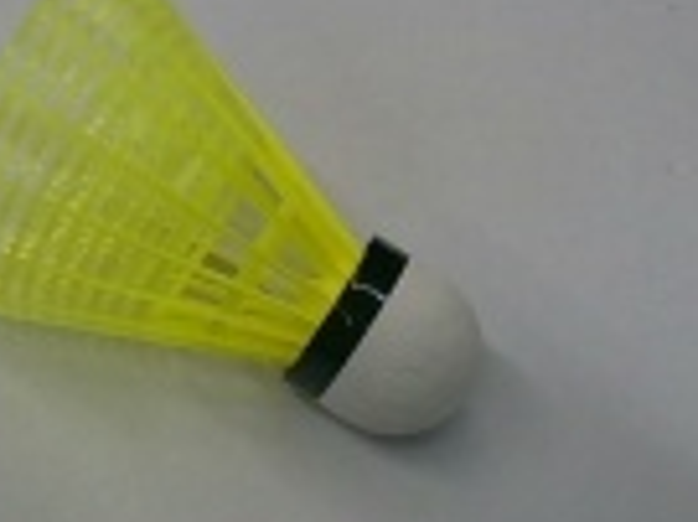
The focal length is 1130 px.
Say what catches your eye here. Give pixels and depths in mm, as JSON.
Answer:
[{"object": "shuttlecock", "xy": [178, 209], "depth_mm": 159}]

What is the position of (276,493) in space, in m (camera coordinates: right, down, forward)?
(-0.011, 0.035, 0.172)

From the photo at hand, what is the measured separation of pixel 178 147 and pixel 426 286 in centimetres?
4.2

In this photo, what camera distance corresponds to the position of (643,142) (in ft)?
0.725

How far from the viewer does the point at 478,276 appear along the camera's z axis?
0.200 meters

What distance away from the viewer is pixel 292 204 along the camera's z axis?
16.6cm

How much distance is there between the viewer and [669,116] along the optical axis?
225 millimetres

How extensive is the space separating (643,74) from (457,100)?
0.036m

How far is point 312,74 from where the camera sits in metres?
0.228

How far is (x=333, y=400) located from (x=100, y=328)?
0.119 feet

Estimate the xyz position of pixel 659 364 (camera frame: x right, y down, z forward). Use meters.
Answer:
(0.047, 0.016, 0.191)

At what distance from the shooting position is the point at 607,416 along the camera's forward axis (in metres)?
0.185

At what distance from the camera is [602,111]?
22.6 centimetres

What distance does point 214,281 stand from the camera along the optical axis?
0.533ft

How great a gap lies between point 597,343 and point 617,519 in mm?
30
